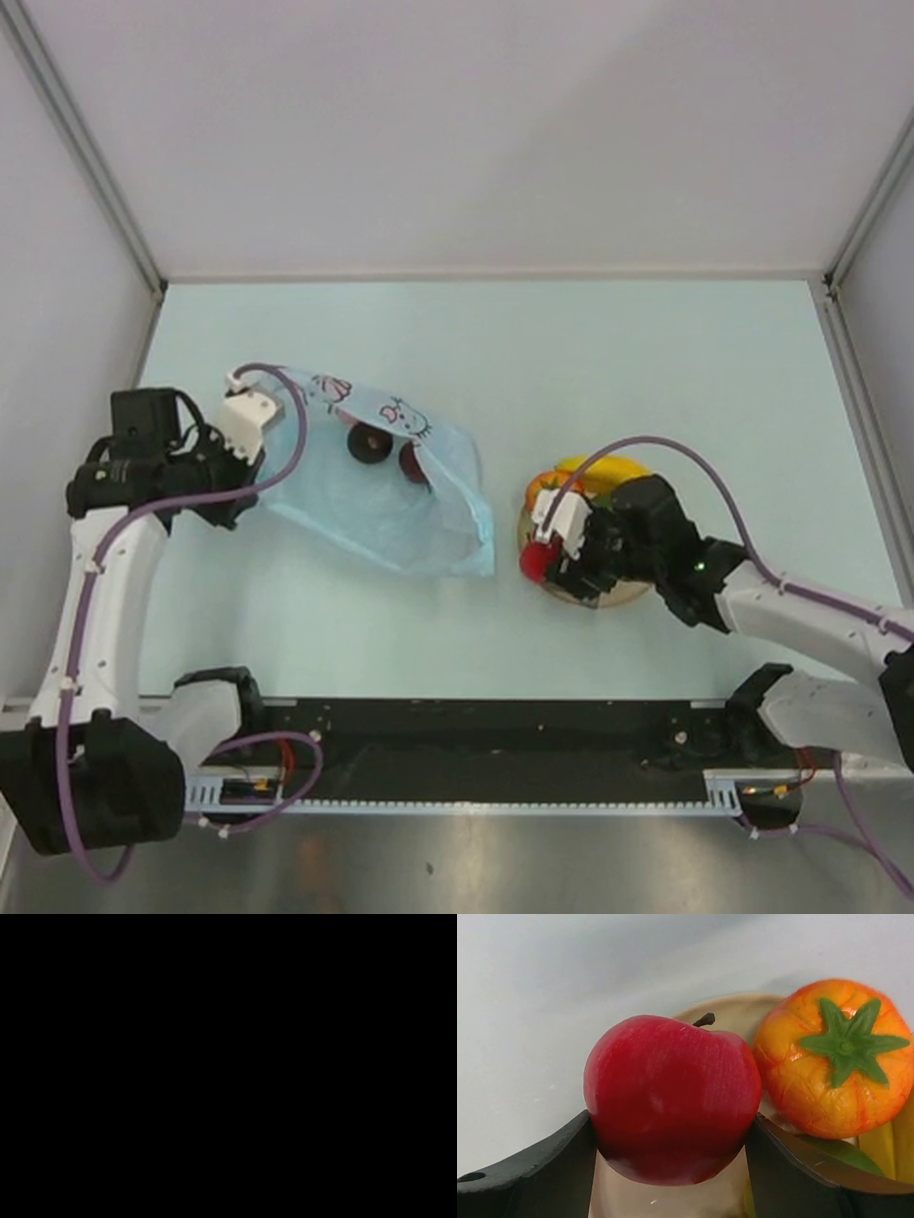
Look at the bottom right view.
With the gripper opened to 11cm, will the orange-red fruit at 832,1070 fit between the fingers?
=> Yes
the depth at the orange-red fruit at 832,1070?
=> 14.2cm
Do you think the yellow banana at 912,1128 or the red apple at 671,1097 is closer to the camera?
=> The red apple
